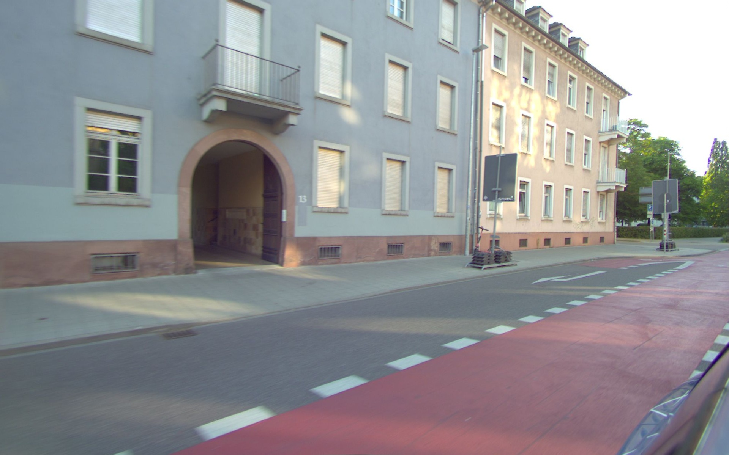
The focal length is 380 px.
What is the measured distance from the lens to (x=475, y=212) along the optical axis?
55.3ft

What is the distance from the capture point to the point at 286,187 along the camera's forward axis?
36.0 feet

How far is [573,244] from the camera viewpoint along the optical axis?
78.3ft

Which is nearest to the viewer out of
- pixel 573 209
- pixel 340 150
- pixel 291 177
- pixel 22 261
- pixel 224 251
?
pixel 22 261

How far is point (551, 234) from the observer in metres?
21.9

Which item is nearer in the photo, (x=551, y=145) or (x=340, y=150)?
(x=340, y=150)

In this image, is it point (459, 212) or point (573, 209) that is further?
point (573, 209)

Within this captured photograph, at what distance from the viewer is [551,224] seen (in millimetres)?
22029

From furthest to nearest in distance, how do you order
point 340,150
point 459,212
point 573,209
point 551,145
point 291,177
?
point 573,209 → point 551,145 → point 459,212 → point 340,150 → point 291,177

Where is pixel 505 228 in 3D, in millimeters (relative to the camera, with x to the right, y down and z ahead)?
(7329, 236, 18860)

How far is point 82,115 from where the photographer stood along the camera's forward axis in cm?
787

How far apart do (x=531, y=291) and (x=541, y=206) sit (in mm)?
14246

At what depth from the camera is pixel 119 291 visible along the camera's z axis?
7372 millimetres

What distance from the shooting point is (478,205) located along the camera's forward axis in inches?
680

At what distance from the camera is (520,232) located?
1969 centimetres

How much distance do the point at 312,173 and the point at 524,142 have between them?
13.6 m

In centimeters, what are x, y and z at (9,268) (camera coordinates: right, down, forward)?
(-668, 84, 718)

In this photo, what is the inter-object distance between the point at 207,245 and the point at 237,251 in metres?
3.09

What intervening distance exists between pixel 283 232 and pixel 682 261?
1644 cm

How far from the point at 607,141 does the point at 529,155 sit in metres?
11.5

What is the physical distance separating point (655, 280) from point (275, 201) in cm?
1086

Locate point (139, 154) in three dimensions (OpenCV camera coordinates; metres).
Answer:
(-5.05, -1.51, 8.66)

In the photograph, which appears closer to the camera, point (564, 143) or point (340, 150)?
point (340, 150)
